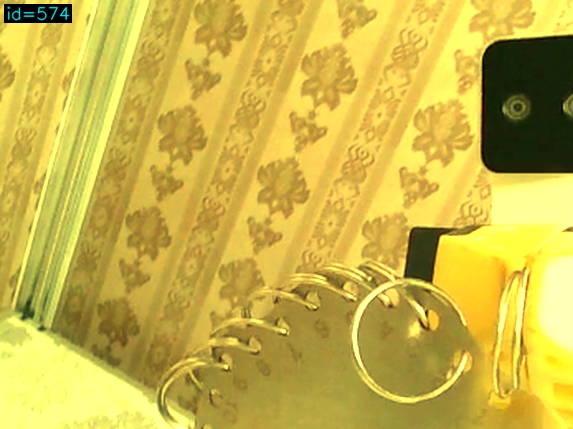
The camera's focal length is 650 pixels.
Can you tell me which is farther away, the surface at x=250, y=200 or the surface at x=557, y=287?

the surface at x=250, y=200

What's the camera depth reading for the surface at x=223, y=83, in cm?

roughly 77.7 cm

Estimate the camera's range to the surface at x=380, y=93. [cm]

roughly 71.2 cm

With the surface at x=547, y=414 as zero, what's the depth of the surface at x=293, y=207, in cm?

roughly 65.8 cm

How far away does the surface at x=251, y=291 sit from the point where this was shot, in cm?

roughly 80.3 cm

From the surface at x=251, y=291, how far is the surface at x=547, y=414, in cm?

roughly 70.1 cm

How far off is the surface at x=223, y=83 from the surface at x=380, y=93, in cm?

roughly 18.7 cm

